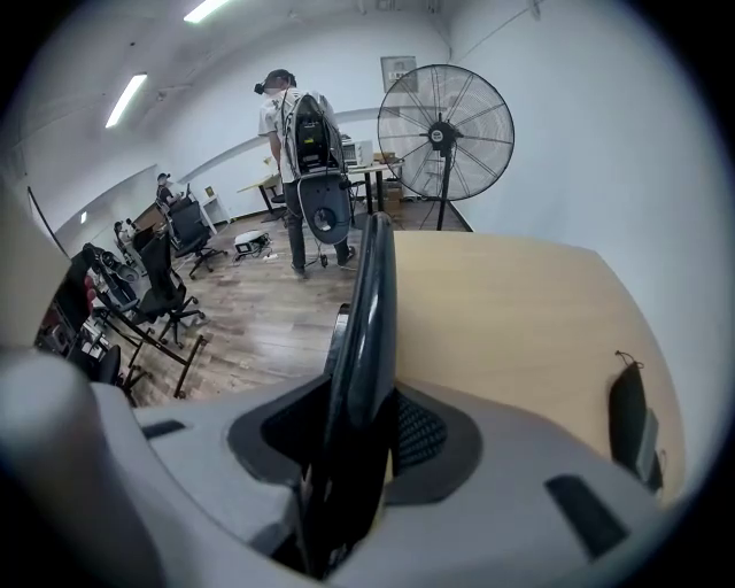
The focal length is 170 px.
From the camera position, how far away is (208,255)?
2.223 metres

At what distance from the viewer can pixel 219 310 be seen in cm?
152.1

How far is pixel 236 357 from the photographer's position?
45.15 inches

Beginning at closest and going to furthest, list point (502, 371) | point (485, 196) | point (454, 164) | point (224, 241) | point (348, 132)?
point (502, 371)
point (454, 164)
point (485, 196)
point (348, 132)
point (224, 241)

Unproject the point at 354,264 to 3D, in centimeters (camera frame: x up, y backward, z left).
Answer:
(29.0, -170.1, 1.8)

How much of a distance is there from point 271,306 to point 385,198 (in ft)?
7.526

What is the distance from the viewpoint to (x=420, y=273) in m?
0.424

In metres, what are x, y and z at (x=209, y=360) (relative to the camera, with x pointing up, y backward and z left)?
(-0.554, -1.140, 1.224)

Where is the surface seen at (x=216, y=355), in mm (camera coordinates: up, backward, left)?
(-513, -1168, 1160)

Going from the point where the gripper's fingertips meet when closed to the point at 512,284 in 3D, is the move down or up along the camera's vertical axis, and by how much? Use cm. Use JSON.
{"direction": "up", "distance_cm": 7.8}

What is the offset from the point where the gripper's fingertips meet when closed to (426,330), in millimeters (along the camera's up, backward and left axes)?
(-18, -213, -144)

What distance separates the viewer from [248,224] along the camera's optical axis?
3069mm

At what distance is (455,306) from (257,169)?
12.604 feet

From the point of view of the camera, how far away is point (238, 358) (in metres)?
1.137

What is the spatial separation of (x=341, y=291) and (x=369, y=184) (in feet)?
5.581

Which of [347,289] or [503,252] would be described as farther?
[347,289]

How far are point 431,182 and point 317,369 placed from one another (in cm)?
141.2

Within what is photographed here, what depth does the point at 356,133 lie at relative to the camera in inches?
83.48

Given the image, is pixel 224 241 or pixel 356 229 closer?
pixel 356 229

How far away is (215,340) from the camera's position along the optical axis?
4.170 feet

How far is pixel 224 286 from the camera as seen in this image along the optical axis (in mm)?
1779

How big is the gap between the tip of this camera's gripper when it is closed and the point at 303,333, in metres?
1.214

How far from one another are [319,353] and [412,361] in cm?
94.4

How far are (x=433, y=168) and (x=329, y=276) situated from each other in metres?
1.218

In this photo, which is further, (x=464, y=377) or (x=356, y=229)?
(x=356, y=229)

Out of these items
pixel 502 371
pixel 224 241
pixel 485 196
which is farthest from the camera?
pixel 224 241

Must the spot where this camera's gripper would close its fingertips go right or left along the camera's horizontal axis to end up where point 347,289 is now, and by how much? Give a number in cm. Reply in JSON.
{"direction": "left", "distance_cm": 6.8}
